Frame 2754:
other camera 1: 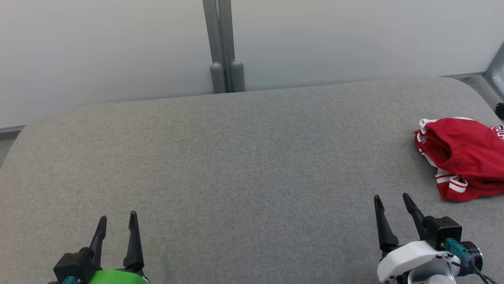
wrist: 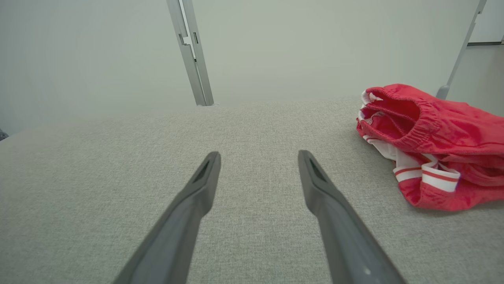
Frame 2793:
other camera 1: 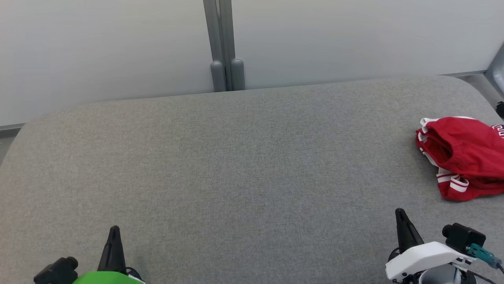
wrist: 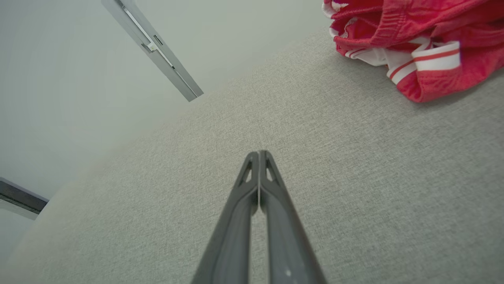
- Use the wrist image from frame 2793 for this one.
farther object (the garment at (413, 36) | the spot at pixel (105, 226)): spot at pixel (105, 226)
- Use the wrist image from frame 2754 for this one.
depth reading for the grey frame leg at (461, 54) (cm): 69.8
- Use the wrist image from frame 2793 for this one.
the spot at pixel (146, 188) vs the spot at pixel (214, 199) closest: spot at pixel (214, 199)
